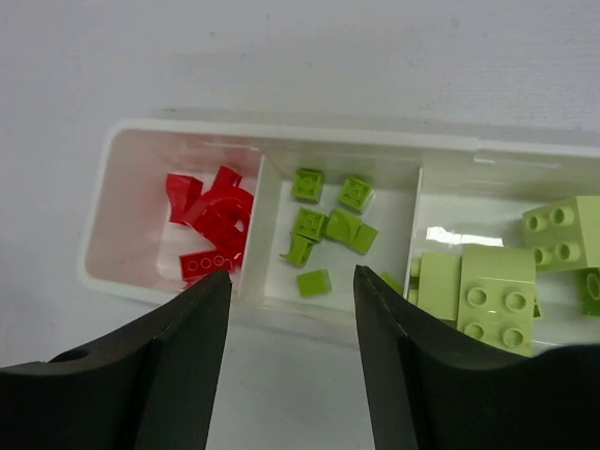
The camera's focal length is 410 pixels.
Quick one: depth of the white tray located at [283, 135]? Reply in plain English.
From the viewpoint of this photo, the white tray located at [283, 135] is 20.6 cm away.
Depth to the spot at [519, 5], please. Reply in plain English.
The range from the camera to the spot at [519, 5] is 24.7 cm.
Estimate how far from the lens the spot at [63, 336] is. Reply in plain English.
Measured from the camera, the spot at [63, 336] is 29.6 cm away.
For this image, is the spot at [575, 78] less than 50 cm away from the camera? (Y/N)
Y.
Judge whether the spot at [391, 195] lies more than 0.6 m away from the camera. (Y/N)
N.
